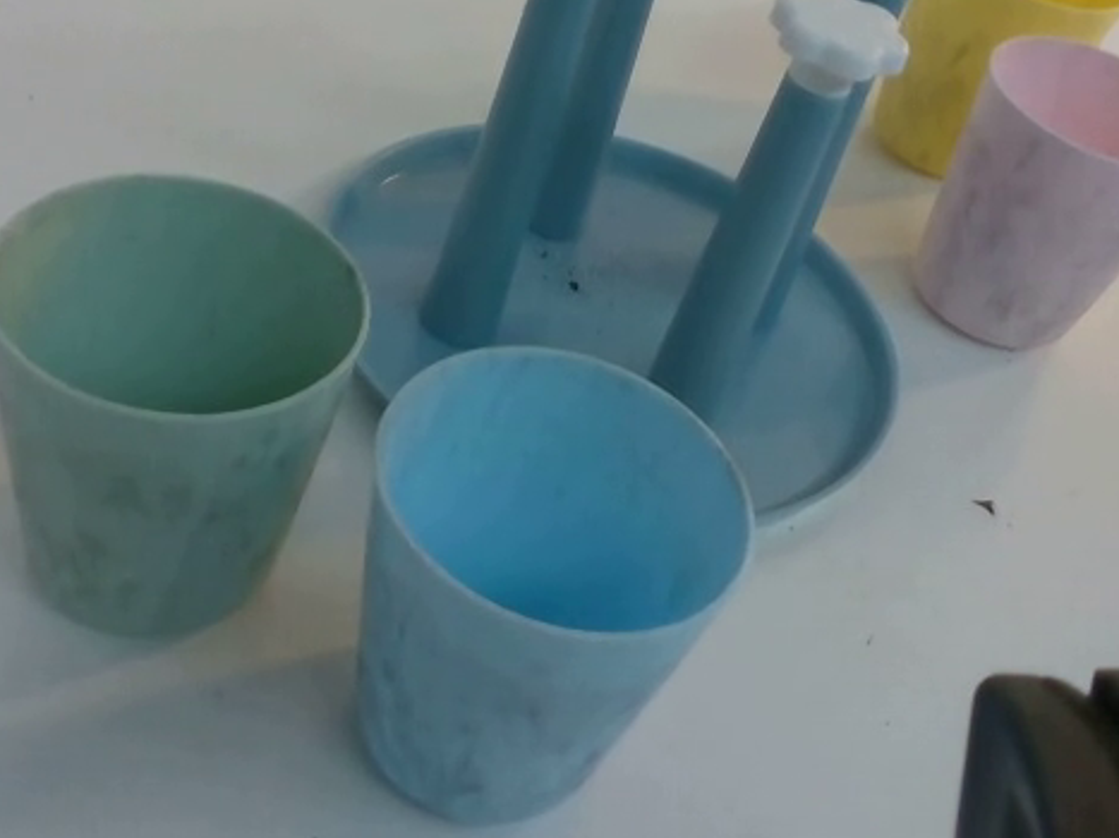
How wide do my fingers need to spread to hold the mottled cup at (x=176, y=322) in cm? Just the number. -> 7.1
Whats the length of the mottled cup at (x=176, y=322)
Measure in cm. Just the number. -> 10.3
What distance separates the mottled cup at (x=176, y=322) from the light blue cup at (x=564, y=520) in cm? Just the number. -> 10.7
